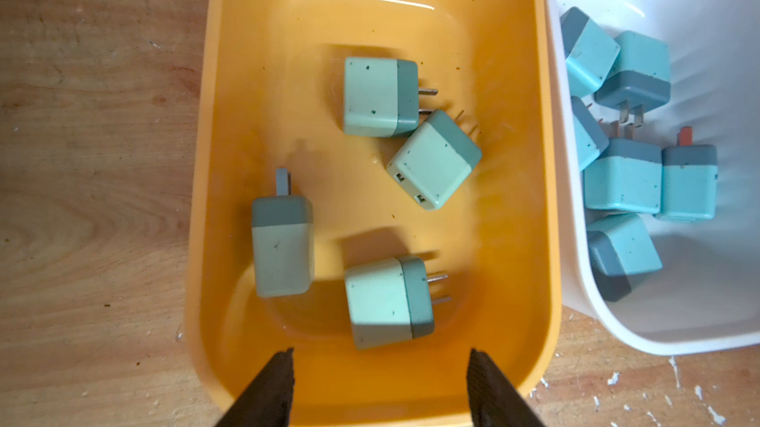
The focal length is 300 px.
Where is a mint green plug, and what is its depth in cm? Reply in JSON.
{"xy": [391, 313], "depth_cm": 16.4}
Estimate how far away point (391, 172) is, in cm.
19.0
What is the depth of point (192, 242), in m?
0.118
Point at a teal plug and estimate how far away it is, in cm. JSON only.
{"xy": [284, 268], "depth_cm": 14.8}
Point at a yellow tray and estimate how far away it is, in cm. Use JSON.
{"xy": [432, 1], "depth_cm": 21.3}
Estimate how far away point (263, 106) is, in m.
0.186
